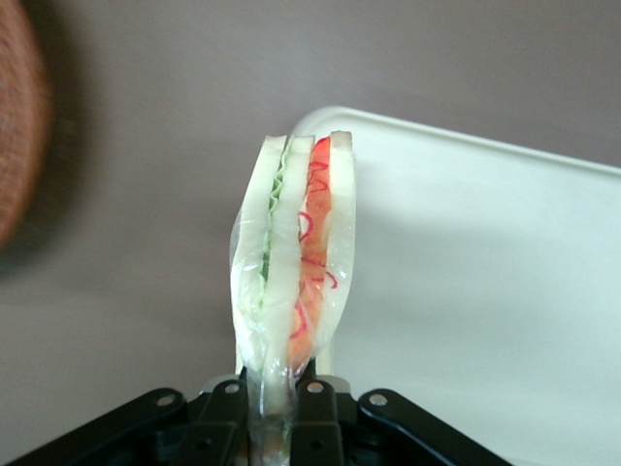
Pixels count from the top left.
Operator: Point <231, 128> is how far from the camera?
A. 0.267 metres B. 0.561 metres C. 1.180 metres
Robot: A. 0.267 metres
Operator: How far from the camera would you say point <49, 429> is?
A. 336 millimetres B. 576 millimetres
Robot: A. 336 millimetres
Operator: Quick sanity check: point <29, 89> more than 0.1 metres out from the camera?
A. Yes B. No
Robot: A. Yes
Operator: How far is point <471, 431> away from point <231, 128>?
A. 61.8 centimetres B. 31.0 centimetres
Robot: B. 31.0 centimetres
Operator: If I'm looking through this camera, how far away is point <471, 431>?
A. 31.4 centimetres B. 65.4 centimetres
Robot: A. 31.4 centimetres
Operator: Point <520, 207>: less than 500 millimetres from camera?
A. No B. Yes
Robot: B. Yes
